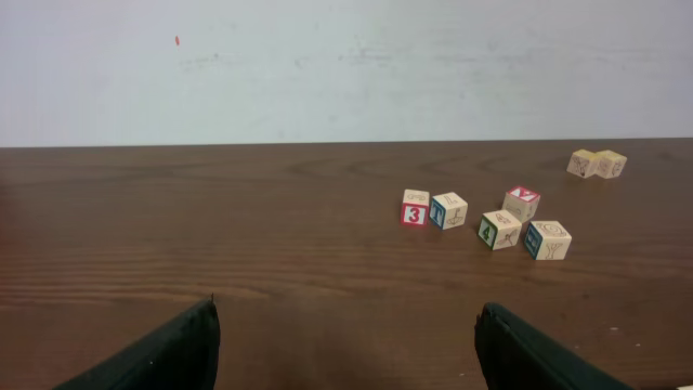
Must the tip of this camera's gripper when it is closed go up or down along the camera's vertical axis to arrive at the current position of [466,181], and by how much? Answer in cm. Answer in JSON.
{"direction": "up", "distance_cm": 5.4}

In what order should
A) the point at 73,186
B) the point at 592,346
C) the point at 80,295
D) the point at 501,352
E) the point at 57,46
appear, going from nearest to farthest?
the point at 501,352 → the point at 592,346 → the point at 80,295 → the point at 73,186 → the point at 57,46

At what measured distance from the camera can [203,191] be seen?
481 millimetres

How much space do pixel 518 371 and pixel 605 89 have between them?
70.7cm

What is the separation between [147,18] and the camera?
515mm

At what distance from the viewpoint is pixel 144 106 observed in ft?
1.91

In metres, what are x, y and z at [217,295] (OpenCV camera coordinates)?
(-0.120, 0.090, 0.318)

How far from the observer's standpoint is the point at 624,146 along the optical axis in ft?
2.04

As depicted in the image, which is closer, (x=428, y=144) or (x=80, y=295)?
(x=80, y=295)

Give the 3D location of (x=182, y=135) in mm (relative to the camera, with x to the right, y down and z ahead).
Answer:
(-291, -104, 611)

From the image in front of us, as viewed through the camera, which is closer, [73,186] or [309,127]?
[73,186]

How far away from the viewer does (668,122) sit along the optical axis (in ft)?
2.12

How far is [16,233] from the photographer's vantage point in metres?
0.40

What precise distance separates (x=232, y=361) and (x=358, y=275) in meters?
0.13

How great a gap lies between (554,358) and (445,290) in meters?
0.27

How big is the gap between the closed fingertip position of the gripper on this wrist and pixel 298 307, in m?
0.23

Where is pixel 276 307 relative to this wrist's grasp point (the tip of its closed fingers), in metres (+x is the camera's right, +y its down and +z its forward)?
(-0.063, 0.064, 0.212)

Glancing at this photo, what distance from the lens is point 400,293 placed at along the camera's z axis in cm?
32.3

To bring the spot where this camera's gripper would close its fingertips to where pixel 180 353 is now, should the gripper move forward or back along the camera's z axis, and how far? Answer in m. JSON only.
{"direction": "back", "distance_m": 0.020}

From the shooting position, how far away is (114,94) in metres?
0.57

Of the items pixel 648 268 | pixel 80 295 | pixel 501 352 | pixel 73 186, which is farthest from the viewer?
pixel 73 186

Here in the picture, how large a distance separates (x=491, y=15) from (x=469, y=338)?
0.48m

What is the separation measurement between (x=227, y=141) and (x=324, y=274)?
0.38m

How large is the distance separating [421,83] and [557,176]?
25.4cm

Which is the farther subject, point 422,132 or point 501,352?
point 422,132

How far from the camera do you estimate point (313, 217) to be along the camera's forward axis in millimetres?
427

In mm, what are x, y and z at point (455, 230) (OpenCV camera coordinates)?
(123, 40, 408)
